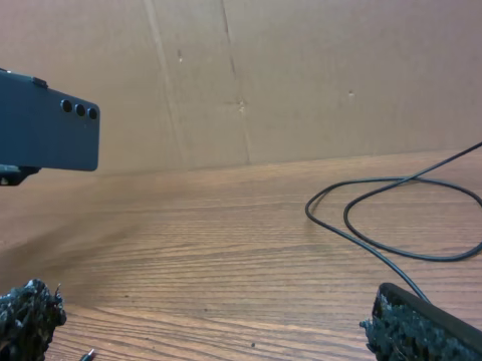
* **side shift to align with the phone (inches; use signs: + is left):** +6.9
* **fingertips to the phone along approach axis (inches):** 7.2
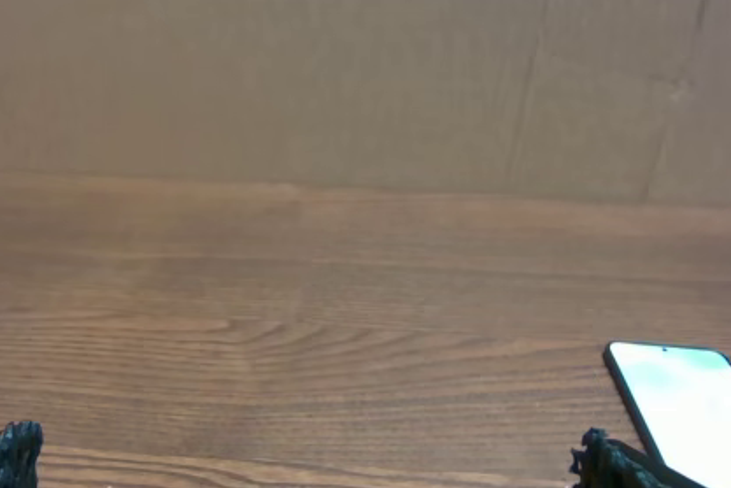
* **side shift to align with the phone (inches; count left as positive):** -8.7
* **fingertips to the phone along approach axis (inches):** 6.6
